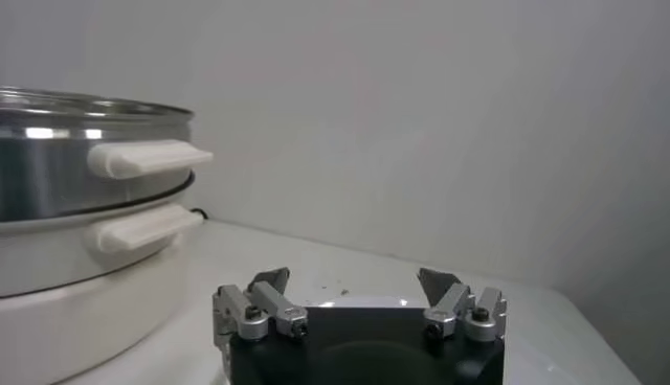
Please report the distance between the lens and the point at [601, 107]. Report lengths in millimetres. 486 millimetres
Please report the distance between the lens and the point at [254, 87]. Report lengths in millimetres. 594 millimetres
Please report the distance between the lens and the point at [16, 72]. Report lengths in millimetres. 710 millimetres
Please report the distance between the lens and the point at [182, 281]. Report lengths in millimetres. 395 millimetres
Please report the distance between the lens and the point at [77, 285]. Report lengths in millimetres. 265 millimetres
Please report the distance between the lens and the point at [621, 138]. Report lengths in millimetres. 490 millimetres
